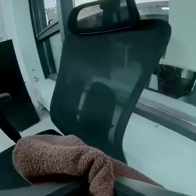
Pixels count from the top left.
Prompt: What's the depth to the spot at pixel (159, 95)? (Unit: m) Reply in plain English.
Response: The depth of the spot at pixel (159, 95) is 0.842 m.

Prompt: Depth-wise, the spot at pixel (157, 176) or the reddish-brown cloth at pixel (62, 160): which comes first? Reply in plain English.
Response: Measured from the camera, the closer of the spot at pixel (157, 176) and the reddish-brown cloth at pixel (62, 160) is the reddish-brown cloth at pixel (62, 160).

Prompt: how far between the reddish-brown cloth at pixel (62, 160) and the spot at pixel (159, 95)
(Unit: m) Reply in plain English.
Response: The direct distance between the reddish-brown cloth at pixel (62, 160) and the spot at pixel (159, 95) works out to 0.937 m.

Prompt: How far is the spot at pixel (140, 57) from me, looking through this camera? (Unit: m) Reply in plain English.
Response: The camera's distance to the spot at pixel (140, 57) comes out to 0.338 m.

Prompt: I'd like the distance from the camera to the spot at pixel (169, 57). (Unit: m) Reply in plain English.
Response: The z-distance from the camera to the spot at pixel (169, 57) is 0.383 m.

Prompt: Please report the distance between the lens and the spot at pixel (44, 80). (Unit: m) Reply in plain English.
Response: Measured from the camera, the spot at pixel (44, 80) is 1.714 m away.

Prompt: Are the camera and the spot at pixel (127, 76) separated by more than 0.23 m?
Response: Yes.

